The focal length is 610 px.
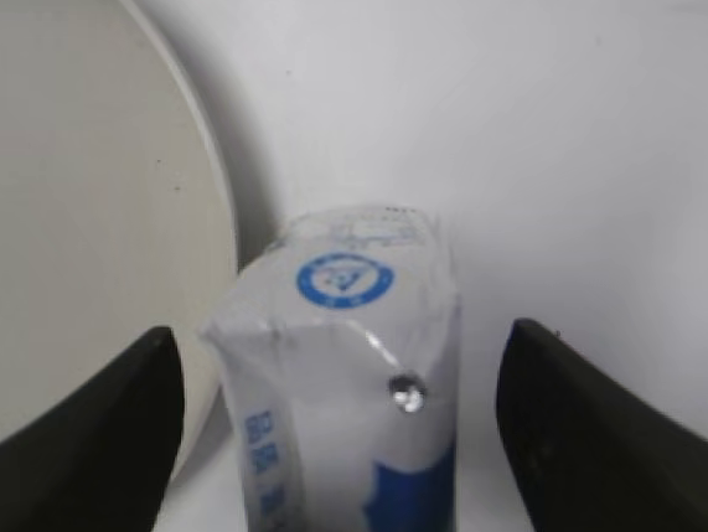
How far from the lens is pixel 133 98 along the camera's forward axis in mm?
183

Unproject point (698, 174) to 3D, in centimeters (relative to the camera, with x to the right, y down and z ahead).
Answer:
(9.8, -2.6, 17.5)

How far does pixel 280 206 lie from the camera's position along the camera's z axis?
190 mm

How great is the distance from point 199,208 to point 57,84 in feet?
0.181

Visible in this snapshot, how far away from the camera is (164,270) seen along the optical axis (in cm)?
19.2

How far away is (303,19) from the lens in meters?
0.178

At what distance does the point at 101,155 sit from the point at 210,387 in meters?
0.081

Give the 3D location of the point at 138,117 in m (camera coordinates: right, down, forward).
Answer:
(-0.066, -0.045, 0.184)

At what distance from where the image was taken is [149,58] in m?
0.183

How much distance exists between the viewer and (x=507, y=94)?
0.577 feet

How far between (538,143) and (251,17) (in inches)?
3.65

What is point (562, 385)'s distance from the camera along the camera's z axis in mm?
94

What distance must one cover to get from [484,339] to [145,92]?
0.129m

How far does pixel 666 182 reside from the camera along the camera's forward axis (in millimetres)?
176

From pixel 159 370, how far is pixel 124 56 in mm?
115

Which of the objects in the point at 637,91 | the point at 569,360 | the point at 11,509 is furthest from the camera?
the point at 637,91

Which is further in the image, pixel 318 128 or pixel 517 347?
pixel 318 128

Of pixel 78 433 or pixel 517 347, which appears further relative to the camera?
pixel 517 347

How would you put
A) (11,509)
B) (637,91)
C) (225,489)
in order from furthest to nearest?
(225,489), (637,91), (11,509)

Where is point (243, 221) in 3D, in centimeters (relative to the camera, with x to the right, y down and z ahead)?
(-3.5, -1.4, 19.3)

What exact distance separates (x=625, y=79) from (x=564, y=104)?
17mm

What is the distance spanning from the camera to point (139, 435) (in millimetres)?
99

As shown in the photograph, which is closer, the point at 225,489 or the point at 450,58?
the point at 450,58
